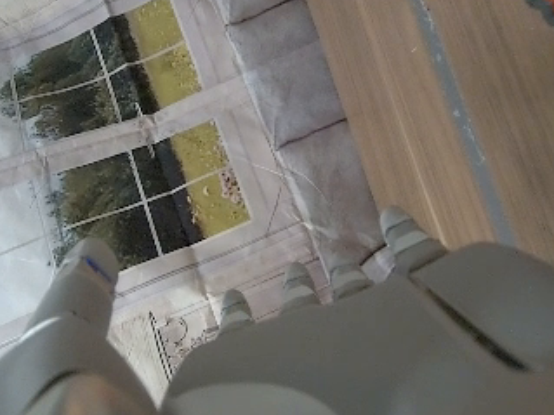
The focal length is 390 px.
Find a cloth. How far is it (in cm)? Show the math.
Location: (275, 40)
Edges: (264, 12), (310, 132)
Apparent span = sqrt((310 - 264)^2 + (132 - 12)^2) = 129 px
Actual span: about 17.9 cm
Distance from the camera = focal length * actual span / apparent span = 390 * 17.9 / 129 = 54.1 cm
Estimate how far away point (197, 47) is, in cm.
56.7
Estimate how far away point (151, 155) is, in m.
0.54
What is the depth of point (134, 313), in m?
0.49
